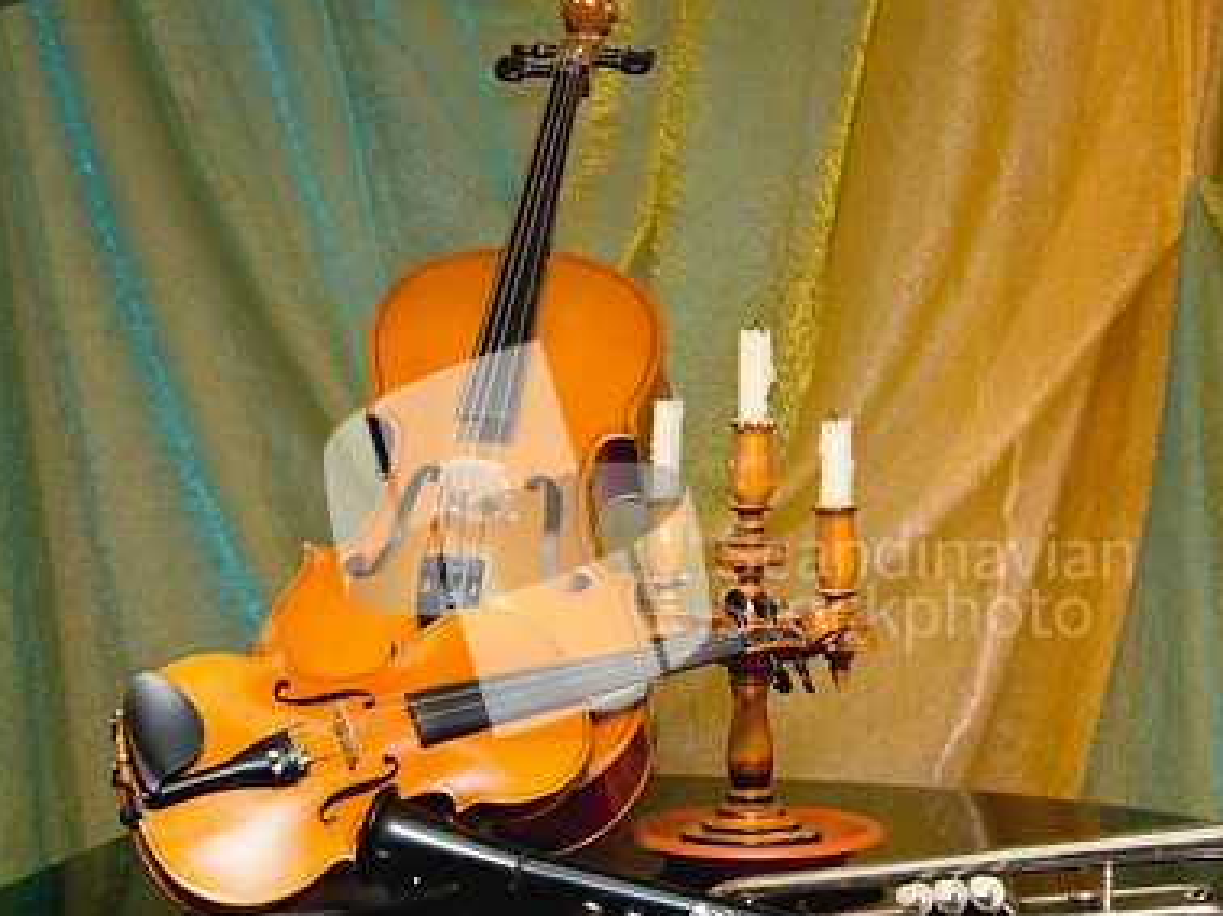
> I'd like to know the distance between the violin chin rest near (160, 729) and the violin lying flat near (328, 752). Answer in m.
Approx. 0.13 meters.
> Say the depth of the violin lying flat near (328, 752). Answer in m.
Approx. 1.91 meters.
